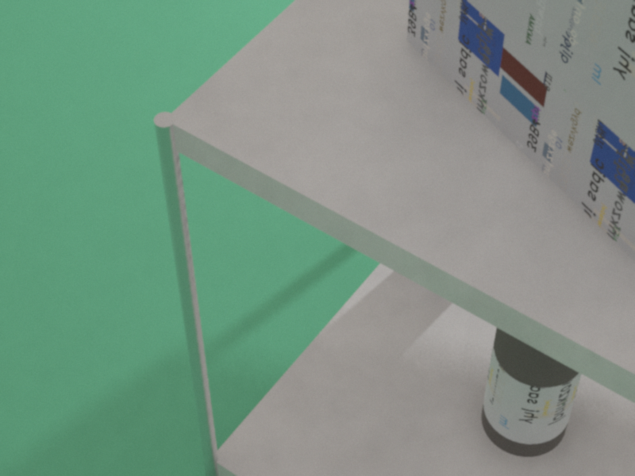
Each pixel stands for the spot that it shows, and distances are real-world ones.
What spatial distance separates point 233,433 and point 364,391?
0.083 m

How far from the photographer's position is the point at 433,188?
0.521m

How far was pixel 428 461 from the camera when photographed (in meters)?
0.763

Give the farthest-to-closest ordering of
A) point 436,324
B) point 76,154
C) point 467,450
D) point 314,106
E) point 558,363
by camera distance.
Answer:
point 76,154 > point 436,324 > point 467,450 > point 558,363 > point 314,106

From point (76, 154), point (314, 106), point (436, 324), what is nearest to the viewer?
point (314, 106)

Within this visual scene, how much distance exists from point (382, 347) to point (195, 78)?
28.8 centimetres

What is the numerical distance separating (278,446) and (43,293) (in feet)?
0.658

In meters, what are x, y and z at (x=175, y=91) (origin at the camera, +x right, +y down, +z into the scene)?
(-0.106, -0.109, 0.979)

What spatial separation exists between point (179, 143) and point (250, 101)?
0.035 meters

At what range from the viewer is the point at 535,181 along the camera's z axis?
52.3 cm

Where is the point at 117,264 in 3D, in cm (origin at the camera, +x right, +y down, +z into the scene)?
(-13.3, 1.8, 87.6)

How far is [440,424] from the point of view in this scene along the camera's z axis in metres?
0.778

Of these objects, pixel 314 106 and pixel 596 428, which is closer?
pixel 314 106

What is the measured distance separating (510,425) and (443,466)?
0.048 metres

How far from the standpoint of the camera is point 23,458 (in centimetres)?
78.4

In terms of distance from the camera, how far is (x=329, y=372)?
0.802m

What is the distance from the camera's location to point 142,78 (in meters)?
0.988

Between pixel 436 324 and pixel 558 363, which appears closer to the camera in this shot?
pixel 558 363

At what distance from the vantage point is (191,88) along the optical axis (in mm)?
981

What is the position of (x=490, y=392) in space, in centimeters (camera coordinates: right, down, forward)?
(9.8, 8.7, 74.3)

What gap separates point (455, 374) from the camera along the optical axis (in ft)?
2.626

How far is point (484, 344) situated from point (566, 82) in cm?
35.4
